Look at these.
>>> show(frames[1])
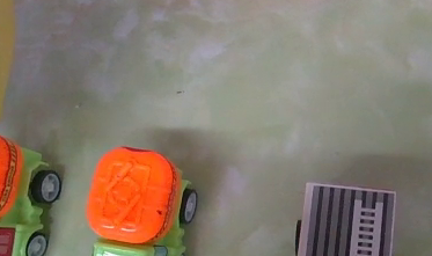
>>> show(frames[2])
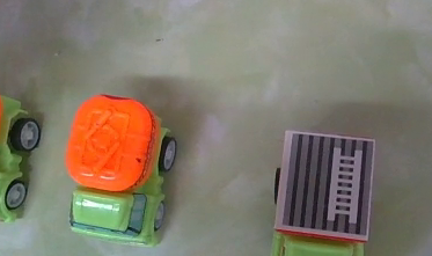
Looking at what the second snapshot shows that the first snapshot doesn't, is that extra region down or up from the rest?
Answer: Down
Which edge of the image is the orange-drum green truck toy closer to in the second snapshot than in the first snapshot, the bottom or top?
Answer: Top
